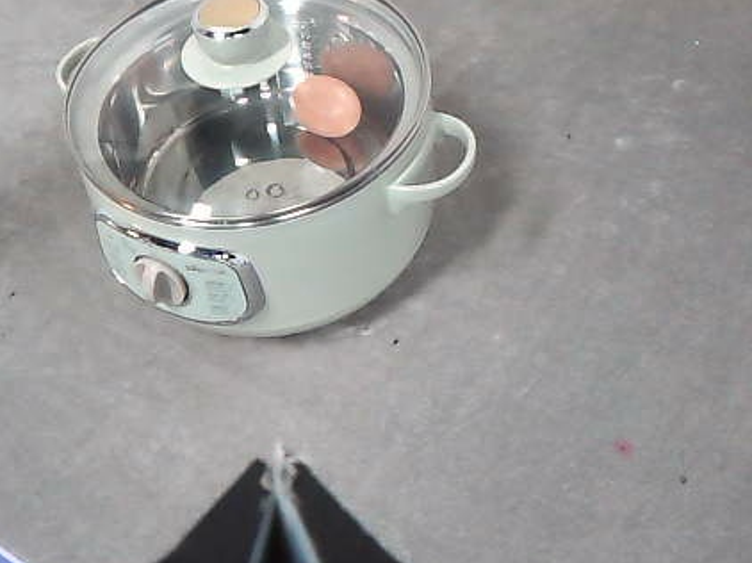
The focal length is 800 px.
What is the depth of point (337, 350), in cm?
55.8
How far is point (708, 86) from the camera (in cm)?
64.6
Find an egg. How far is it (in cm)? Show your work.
Position in the image: (328, 106)
Edge pixels: (294, 106), (360, 106)
Size in the image = 360 - 294 = 66 px
Physical size ~ 5.1 cm
Distance = focal length * physical size / size in the image = 800 * 5.1 / 66 = 61.8 cm
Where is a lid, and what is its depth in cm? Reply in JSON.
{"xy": [280, 109], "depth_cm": 61.4}
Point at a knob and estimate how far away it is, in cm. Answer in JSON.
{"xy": [161, 284], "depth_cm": 50.9}
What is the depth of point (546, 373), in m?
0.527
